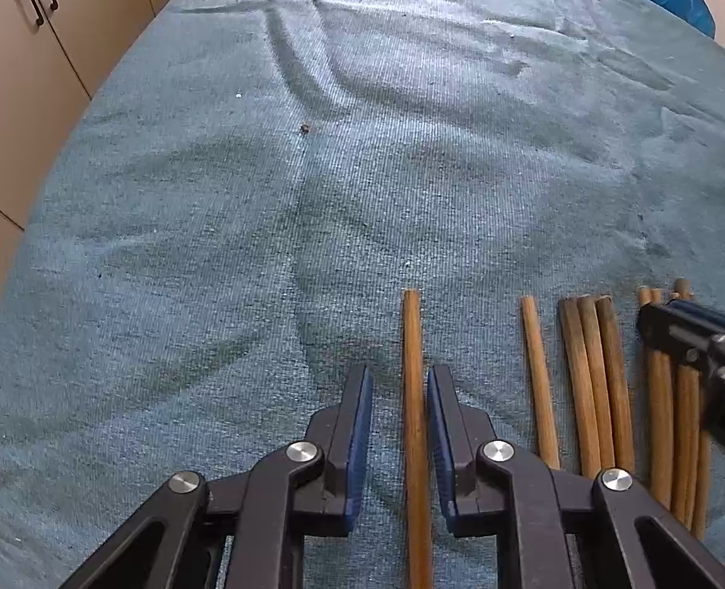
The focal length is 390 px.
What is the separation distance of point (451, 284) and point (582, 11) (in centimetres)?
28.9

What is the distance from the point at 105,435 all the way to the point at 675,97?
1.325 ft

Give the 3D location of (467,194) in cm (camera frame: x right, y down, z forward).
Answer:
(4.3, -4.2, 15.4)

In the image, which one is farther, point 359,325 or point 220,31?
point 220,31

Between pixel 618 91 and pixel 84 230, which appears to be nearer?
pixel 84 230

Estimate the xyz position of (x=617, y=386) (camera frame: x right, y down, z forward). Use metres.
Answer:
(0.101, 0.039, 0.128)

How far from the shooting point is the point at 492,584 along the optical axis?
0.11 metres

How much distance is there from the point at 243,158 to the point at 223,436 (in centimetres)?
11.1

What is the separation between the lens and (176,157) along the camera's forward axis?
0.15 metres

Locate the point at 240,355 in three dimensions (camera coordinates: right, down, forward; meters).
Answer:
(-0.043, 0.022, 0.130)

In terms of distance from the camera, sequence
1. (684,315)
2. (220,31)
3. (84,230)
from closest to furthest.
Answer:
(684,315), (84,230), (220,31)

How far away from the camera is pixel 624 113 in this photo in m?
0.18

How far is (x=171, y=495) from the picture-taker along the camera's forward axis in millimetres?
67

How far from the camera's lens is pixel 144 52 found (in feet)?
0.57

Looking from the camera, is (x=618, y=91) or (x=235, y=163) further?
(x=618, y=91)

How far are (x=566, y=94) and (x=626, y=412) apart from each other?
175 millimetres

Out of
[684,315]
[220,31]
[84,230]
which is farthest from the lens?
[220,31]

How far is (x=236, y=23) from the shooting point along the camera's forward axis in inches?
7.26

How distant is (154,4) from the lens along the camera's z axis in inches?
32.17

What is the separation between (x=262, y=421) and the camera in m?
0.12

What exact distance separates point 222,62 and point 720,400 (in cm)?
25.1

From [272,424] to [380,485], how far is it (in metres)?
0.04

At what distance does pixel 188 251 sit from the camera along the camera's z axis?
140mm
